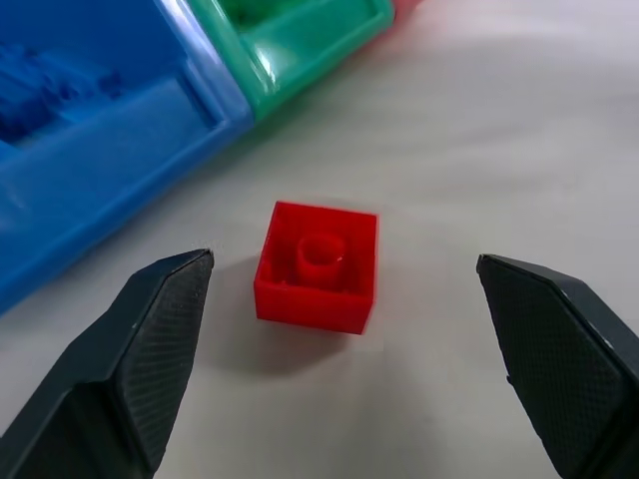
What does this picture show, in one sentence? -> It shows a red toy brick sitting upside down on a whitish surface between two dark gripper fingers, with blue and green bins behind it.
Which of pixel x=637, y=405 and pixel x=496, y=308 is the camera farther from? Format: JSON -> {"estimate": "pixel x=496, y=308"}
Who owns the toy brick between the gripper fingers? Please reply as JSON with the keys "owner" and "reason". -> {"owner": null, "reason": "The photo doesn't show who the brick belongs to, so I can't tell."}
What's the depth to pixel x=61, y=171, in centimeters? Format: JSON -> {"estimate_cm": 9.6}
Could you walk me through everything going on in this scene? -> A small red toy brick lies upside down on a pale surface, showing its hollow underside with a round tube in the middle. Two dark gripper fingers reach in from the left and right edges, on either side of the brick. Behind it at the upper left are a blue bin with blue pieces inside and a green bin next to it.
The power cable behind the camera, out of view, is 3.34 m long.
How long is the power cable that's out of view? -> 3.34 m
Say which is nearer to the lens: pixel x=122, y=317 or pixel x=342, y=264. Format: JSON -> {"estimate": "pixel x=122, y=317"}
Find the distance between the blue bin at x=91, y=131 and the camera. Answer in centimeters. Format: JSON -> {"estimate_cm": 10.1}
